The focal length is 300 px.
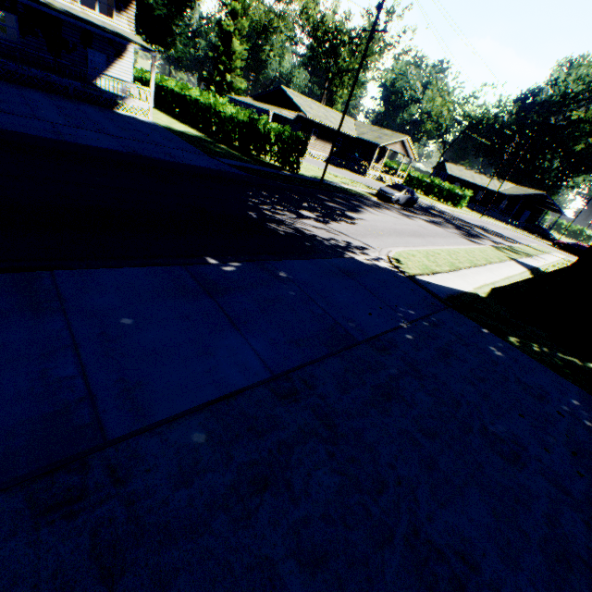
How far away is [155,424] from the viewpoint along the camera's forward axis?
3172 mm

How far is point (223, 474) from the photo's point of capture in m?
2.96

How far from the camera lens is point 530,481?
4141mm

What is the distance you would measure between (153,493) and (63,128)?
15784mm

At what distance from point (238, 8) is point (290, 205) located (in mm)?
60045

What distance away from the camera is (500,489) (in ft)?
12.7

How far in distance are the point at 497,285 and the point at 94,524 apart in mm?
14868

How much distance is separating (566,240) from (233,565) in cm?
10460

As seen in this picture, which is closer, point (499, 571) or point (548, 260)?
point (499, 571)

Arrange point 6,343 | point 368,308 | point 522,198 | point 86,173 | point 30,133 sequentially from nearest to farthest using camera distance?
point 6,343 < point 368,308 < point 86,173 < point 30,133 < point 522,198

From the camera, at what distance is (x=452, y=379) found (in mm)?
5684

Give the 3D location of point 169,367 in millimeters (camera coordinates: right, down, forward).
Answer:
(-1632, 927, 3826)

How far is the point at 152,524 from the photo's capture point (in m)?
2.47

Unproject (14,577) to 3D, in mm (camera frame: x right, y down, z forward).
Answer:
(-1909, 1909, 2006)

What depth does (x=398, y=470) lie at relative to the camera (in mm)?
3633

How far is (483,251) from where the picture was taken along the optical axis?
62.9ft

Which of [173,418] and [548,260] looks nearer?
[173,418]

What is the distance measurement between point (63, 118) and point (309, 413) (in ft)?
59.9

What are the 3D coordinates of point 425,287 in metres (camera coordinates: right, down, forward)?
(4.17, -0.28, 9.50)

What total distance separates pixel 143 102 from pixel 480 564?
96.6ft

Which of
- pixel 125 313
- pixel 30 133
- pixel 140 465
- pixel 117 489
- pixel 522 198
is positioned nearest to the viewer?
pixel 117 489

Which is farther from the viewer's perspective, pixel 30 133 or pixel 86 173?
pixel 30 133

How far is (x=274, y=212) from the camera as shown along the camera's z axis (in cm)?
1173
